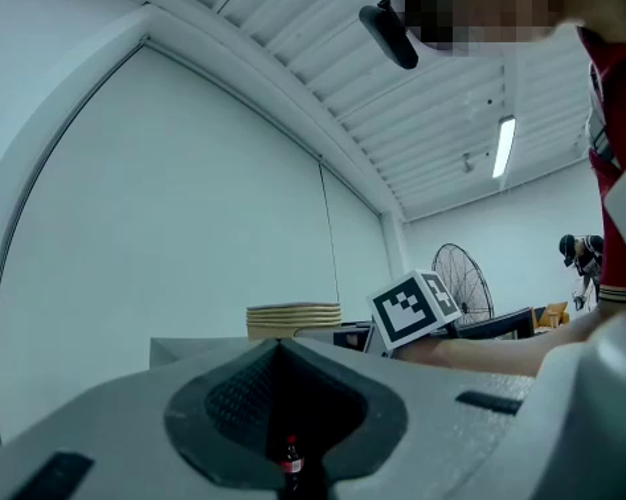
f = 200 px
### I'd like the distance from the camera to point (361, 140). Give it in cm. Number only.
227.1

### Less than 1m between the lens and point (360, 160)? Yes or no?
no

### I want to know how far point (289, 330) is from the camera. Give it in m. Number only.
0.297

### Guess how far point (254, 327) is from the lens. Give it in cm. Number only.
33.4

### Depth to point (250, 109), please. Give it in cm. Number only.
128.5

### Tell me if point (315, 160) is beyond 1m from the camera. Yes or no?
yes

